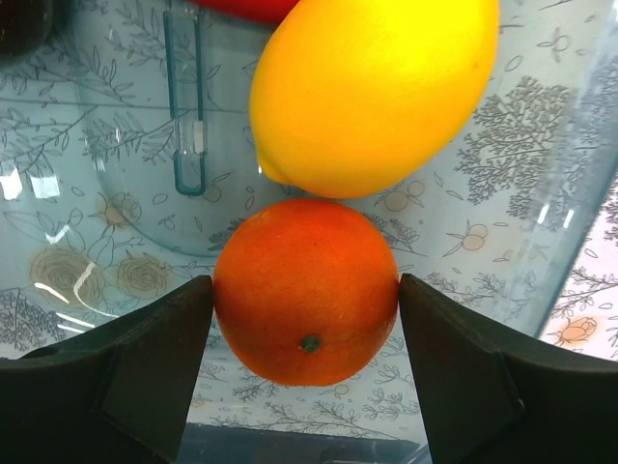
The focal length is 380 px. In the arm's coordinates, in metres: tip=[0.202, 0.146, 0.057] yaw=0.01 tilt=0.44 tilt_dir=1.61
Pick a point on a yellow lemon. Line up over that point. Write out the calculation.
Yellow lemon: at (368, 84)
Spot straight below the gripper: (305, 285)
Error right in the picture ~ 0.018 m
Error up in the picture ~ 0.074 m
Picture right, in the arm's axes = (cos(yaw), sin(yaw)) = (cos(0.01), sin(0.01)) = (1.000, 0.010)
Picture up, in the arm's axes = (-sin(yaw), cos(yaw)) = (-0.010, 1.000)
Move = error right * picture right + error up * picture up = 0.018 * (1.000, 0.010) + 0.074 * (-0.010, 1.000) = (0.017, 0.074) m
Target = tip + move = (0.202, 0.146) + (0.017, 0.074) = (0.219, 0.220) m
Length of the move = sqrt(0.017**2 + 0.074**2) = 0.076 m
Lined up before the move (within 0.02 m)? 0.076 >= 0.02, so no
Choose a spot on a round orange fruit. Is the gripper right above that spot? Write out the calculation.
Round orange fruit: at (307, 275)
Spot straight below the gripper: (305, 285)
Error right in the picture ~ 0.001 m
Error up in the picture ~ 0.015 m
Picture right, in the arm's axes = (cos(yaw), sin(yaw)) = (cos(0.01), sin(0.01)) = (1.000, 0.010)
Picture up, in the arm's axes = (-sin(yaw), cos(yaw)) = (-0.010, 1.000)
Move = error right * picture right + error up * picture up = 0.001 * (1.000, 0.010) + 0.015 * (-0.010, 1.000) = (0.001, 0.015) m
Target = tip + move = (0.202, 0.146) + (0.001, 0.015) = (0.203, 0.161) m
Length of the move = sqrt(0.001**2 + 0.015**2) = 0.015 m
Lined up (within 0.02 m)? 0.015 < 0.02, so yes
